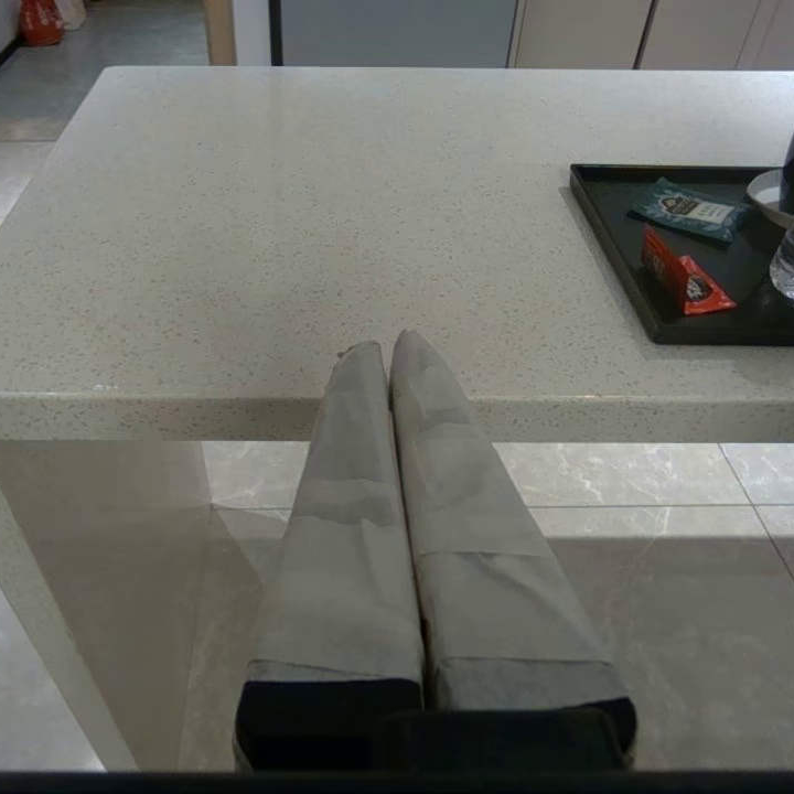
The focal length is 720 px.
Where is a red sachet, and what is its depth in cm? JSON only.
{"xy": [699, 296], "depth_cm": 50.8}
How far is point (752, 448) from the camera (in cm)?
156.8
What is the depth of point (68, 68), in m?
3.477
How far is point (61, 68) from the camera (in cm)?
347.8
